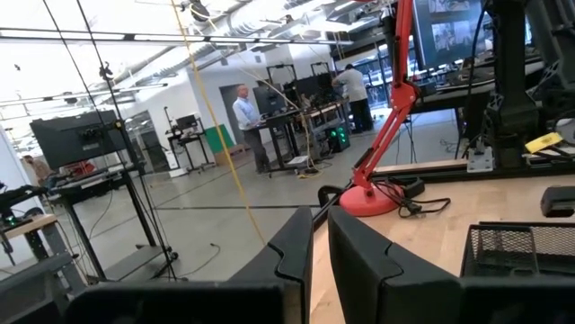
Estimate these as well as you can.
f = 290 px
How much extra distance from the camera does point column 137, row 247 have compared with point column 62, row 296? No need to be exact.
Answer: 1.4 metres
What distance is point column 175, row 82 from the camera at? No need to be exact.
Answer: 5.8 metres
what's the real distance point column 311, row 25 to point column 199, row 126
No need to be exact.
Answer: 3.0 metres
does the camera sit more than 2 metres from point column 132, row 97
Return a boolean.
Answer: true
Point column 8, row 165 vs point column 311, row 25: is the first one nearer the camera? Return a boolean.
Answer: true
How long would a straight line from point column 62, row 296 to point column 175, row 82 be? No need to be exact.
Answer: 4.9 metres
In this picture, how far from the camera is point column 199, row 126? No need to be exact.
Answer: 6.1 metres
